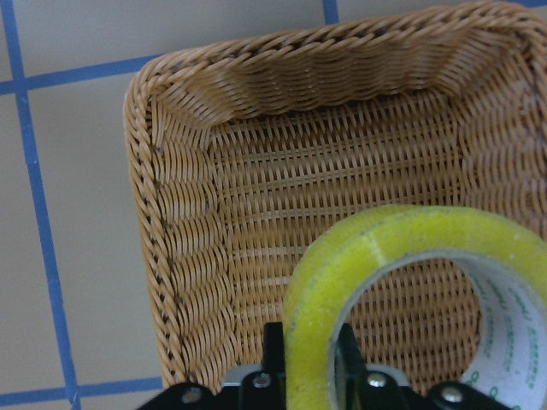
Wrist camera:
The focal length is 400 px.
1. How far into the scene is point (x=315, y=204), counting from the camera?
28.7 cm.
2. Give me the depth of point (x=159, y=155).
24.0 cm.
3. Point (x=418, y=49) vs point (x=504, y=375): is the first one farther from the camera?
Yes.
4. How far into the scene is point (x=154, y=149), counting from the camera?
23.7 cm.
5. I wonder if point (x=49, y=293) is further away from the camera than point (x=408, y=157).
Yes.
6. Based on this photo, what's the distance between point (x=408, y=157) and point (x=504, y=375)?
16.0 cm.
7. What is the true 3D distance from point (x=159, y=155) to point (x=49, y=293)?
17.6 cm.
